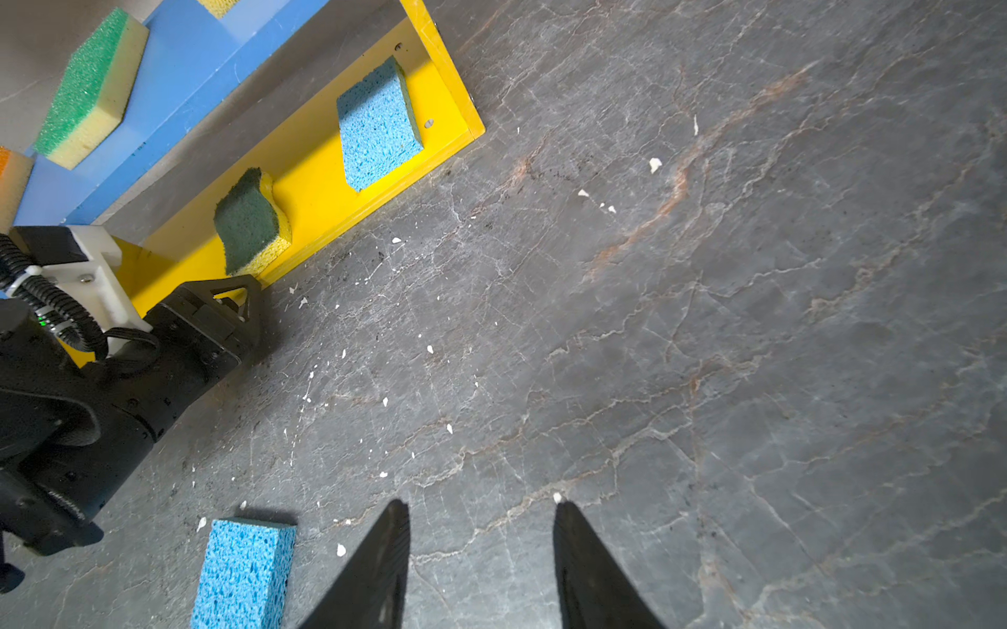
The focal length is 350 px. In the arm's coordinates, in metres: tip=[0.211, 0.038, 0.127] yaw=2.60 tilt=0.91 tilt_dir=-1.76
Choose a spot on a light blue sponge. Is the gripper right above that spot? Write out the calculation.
Light blue sponge: at (379, 134)
Going straight down, the gripper lands at: (572, 488)
Offset right in the image ≈ -0.146 m
Offset up in the image ≈ 0.270 m
Image right, in the arm's axes = (cos(yaw), sin(yaw)) = (cos(2.60), sin(2.60)) = (-0.857, 0.516)
Image up, in the arm's axes = (-sin(yaw), cos(yaw)) = (-0.516, -0.857)
Move = offset right * image right + offset up * image up = -0.146 * (-0.857, 0.516) + 0.270 * (-0.516, -0.857) = (-0.014, -0.307) m
Target = tip + move = (0.211, 0.038) + (-0.014, -0.307) = (0.197, -0.269) m
Distance to move = sqrt((-0.014)^2 + (-0.307)^2) = 0.307 m
Lined up (within 0.02 m)? 0.307 >= 0.02, so no
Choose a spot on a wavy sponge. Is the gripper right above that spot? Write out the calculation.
Wavy sponge: at (249, 221)
Going straight down, the gripper lands at: (572, 488)
Offset right in the image ≈ -0.291 m
Offset up in the image ≈ 0.216 m
Image right, in the arm's axes = (cos(yaw), sin(yaw)) = (cos(2.60), sin(2.60)) = (-0.857, 0.516)
Image up, in the arm's axes = (-sin(yaw), cos(yaw)) = (-0.516, -0.857)
Move = offset right * image right + offset up * image up = -0.291 * (-0.857, 0.516) + 0.216 * (-0.516, -0.857) = (0.138, -0.335) m
Target = tip + move = (0.211, 0.038) + (0.138, -0.335) = (0.349, -0.297) m
Distance to move = sqrt(0.138^2 + (-0.335)^2) = 0.362 m
Lined up (within 0.02 m)? 0.362 >= 0.02, so no
